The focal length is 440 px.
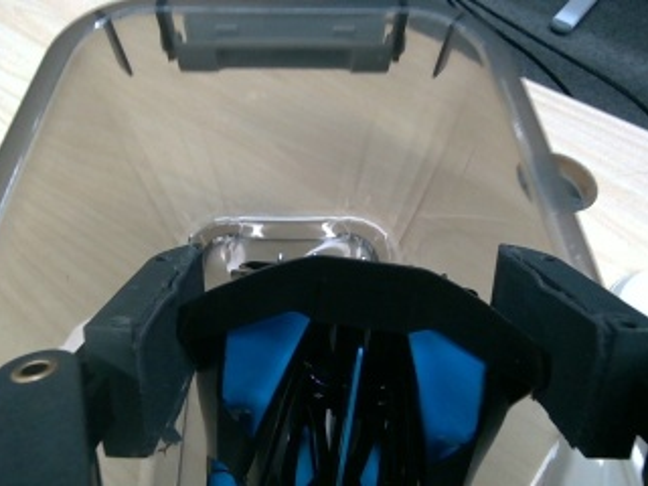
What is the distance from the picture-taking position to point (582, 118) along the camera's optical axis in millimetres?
327

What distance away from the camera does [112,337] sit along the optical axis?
64 millimetres

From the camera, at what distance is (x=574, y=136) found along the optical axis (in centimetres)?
31.8

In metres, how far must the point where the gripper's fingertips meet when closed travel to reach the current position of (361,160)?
0.138

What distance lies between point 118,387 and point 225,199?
21.3 centimetres

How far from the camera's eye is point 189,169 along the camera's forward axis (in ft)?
0.773

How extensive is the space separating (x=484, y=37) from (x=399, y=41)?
0.034m

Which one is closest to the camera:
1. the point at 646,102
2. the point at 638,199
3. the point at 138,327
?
the point at 138,327

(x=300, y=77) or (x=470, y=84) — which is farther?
(x=300, y=77)

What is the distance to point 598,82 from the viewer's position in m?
1.273

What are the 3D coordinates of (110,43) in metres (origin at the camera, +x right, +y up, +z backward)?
(-0.081, 0.075, -0.163)

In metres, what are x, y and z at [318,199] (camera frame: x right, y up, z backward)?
(-0.003, 0.027, -0.277)

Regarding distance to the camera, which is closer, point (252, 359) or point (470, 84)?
point (252, 359)

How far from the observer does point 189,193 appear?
0.833 feet

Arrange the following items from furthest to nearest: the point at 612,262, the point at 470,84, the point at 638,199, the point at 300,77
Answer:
1. the point at 638,199
2. the point at 612,262
3. the point at 300,77
4. the point at 470,84

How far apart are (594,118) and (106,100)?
1.073 feet

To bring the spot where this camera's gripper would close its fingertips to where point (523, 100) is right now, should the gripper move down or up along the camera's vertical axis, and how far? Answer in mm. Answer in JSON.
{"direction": "up", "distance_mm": 53}

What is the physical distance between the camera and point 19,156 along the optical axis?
0.426 ft

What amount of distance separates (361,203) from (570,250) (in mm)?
173

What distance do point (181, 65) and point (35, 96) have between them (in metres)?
0.061

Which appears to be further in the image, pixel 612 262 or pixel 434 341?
pixel 612 262

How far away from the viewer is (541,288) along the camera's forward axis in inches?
3.20

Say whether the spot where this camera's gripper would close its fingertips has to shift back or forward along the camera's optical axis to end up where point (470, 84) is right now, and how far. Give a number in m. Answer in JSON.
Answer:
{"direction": "forward", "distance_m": 0.055}

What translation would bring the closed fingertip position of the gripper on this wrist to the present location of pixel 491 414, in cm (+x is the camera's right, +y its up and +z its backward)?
(2.3, -2.3, 3.6)

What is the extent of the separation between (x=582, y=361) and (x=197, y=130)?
0.632 ft

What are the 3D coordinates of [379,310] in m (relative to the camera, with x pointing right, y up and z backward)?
(0.009, -0.011, -0.074)

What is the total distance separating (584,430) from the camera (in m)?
0.071
